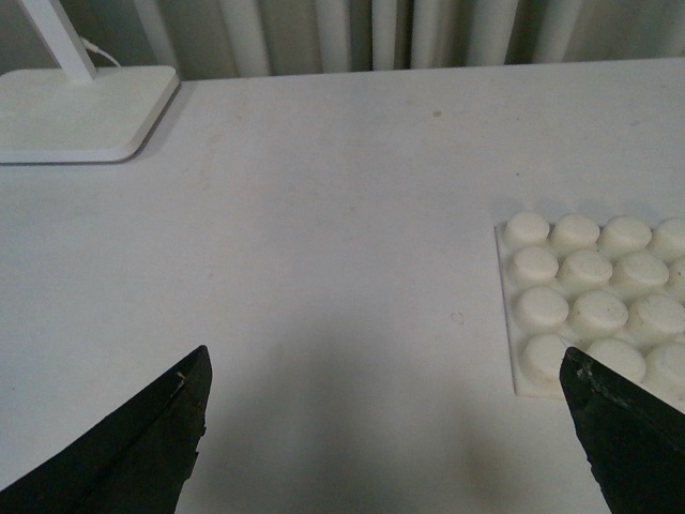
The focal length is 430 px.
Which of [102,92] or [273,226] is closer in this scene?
[273,226]

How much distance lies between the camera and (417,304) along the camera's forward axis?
279mm

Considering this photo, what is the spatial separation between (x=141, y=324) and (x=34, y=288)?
90 mm

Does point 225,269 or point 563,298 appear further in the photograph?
point 225,269

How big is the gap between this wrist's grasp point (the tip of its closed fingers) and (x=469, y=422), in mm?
153

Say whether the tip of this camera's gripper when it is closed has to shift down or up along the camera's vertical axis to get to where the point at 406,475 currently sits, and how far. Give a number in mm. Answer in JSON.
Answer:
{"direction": "down", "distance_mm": 84}

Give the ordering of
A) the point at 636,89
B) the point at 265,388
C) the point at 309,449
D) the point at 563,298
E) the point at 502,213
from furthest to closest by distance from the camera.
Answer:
1. the point at 636,89
2. the point at 502,213
3. the point at 563,298
4. the point at 265,388
5. the point at 309,449

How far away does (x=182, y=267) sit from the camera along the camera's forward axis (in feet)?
1.019

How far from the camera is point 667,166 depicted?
14.02 inches

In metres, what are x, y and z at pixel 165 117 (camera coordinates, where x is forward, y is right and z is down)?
(0.457, -0.191, -0.156)

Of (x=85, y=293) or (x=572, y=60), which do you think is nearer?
(x=85, y=293)

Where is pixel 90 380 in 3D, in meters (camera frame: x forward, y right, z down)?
(0.251, -0.150, 0.070)

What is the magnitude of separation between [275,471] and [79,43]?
487 mm

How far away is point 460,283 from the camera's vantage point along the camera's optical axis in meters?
0.289

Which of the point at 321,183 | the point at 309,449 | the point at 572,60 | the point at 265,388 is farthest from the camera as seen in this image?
the point at 572,60

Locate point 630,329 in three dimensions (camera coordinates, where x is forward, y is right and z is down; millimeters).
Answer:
(258, 176, 41)

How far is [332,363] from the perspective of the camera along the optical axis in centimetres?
25.5

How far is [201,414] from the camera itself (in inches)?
3.72

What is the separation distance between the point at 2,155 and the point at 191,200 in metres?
0.206

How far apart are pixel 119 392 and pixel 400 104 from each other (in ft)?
1.200

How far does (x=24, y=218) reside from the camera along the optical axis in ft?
1.160

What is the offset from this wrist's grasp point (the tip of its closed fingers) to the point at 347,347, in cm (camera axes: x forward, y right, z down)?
(16.2, -0.5, 3.0)

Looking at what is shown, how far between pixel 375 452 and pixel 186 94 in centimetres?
44.1

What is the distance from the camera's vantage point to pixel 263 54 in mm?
518

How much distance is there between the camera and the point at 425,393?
239 mm

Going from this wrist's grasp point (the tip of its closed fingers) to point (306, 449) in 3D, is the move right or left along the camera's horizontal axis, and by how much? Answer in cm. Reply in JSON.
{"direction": "left", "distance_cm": 2.7}

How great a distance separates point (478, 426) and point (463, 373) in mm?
31
